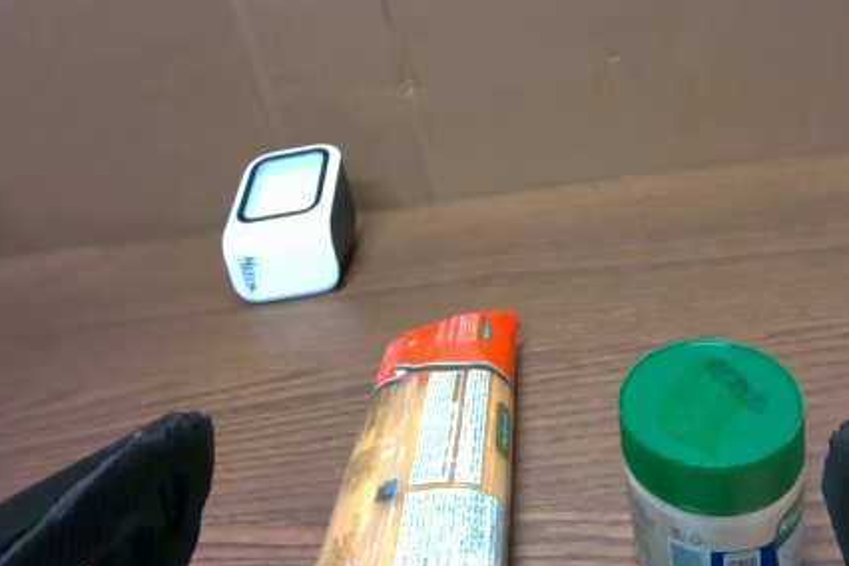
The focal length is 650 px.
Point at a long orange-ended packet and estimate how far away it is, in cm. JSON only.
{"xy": [425, 495], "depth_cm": 27.9}
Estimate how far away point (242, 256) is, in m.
0.510
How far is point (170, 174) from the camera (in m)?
0.681
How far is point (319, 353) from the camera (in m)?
0.453
